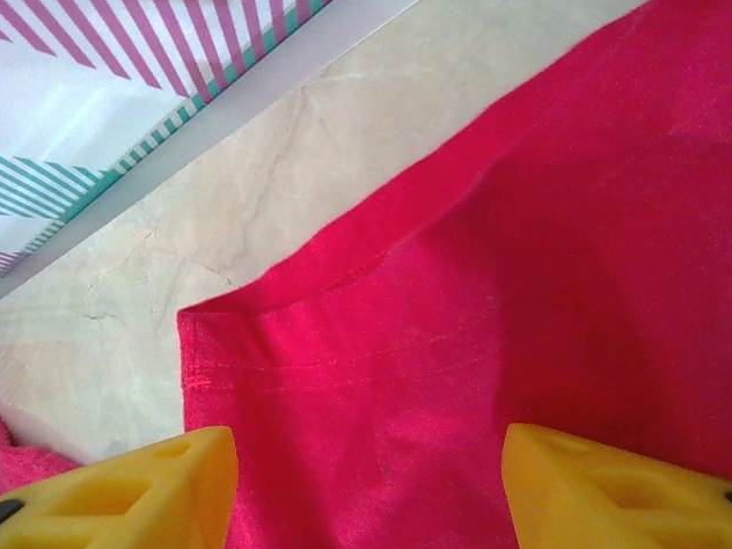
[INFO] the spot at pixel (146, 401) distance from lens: 21 centimetres
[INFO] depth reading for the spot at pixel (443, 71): 11 centimetres
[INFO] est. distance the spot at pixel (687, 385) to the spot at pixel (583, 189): 4 centimetres
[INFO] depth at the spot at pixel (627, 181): 9 centimetres
